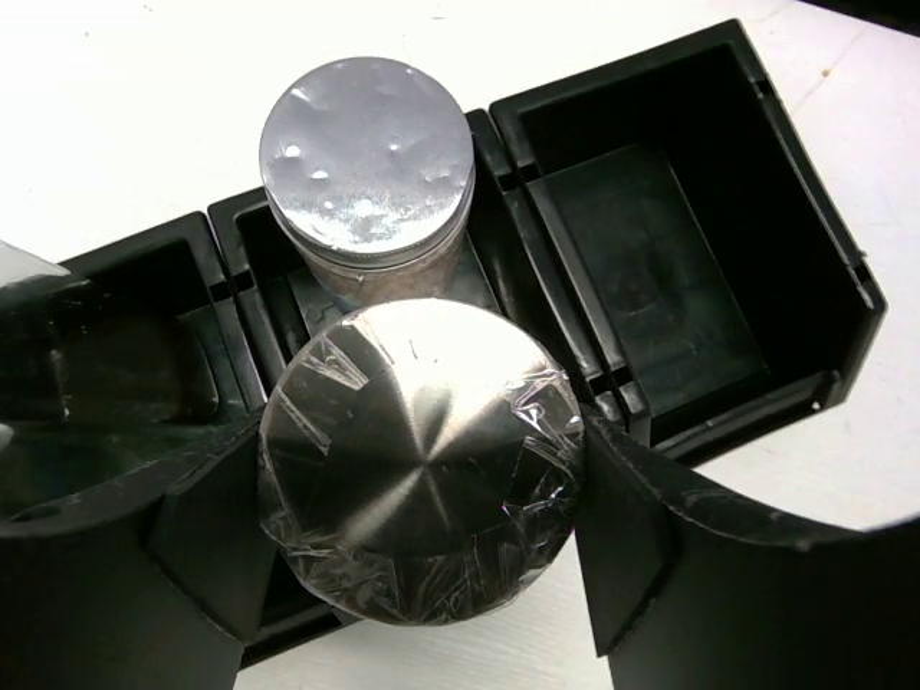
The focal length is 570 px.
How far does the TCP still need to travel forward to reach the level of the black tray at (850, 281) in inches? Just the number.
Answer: 3.4
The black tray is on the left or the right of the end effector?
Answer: right
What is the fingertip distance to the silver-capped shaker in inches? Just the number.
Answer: 1.6
